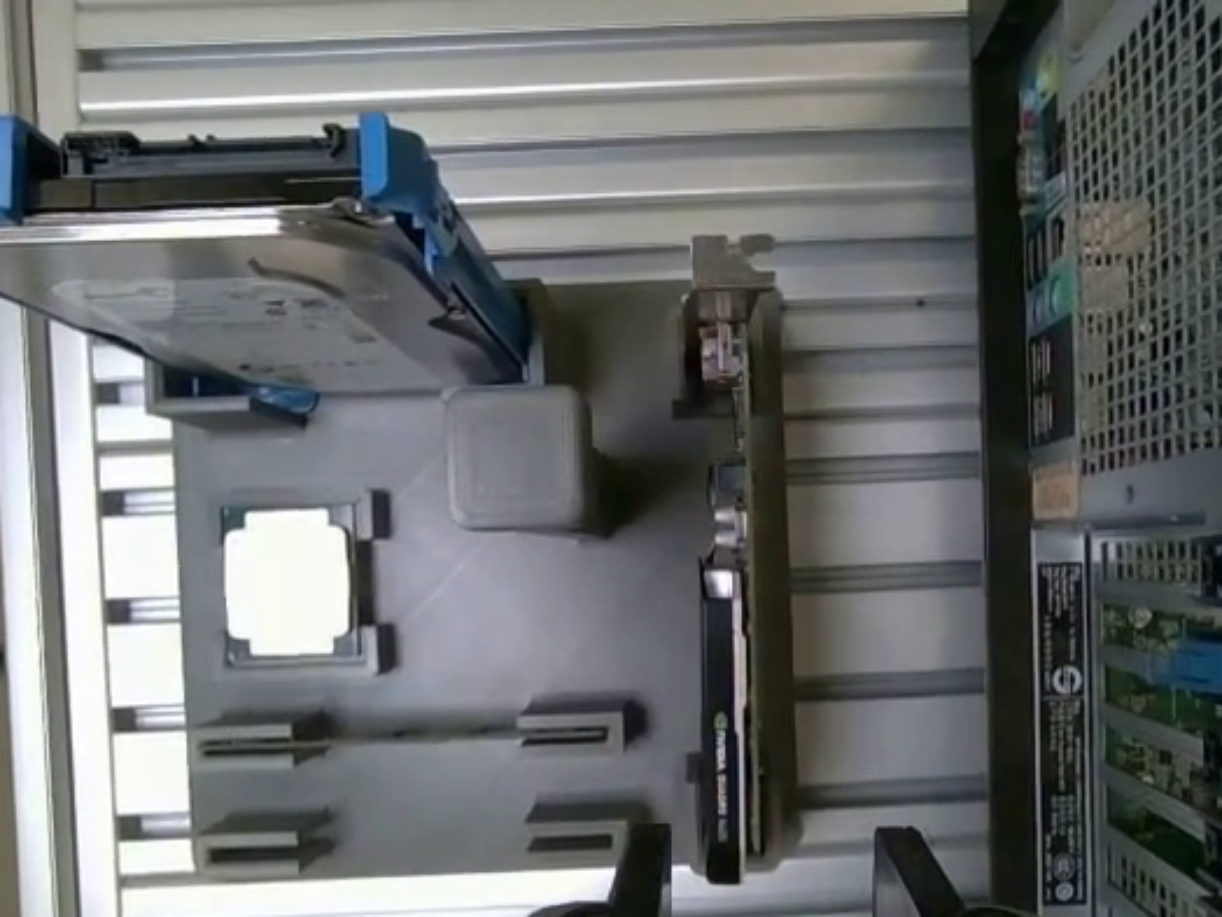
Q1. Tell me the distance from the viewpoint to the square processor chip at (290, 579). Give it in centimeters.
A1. Maybe 31.1cm.

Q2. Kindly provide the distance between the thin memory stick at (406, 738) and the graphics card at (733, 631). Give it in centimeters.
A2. About 14.1cm.

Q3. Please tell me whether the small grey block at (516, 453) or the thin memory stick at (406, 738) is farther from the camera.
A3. The thin memory stick sits farther back.

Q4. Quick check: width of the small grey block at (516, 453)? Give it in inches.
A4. Maybe 1.1in.

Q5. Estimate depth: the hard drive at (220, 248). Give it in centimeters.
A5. 18.5cm, roughly.

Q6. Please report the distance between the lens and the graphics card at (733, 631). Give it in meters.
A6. Close to 0.253m.

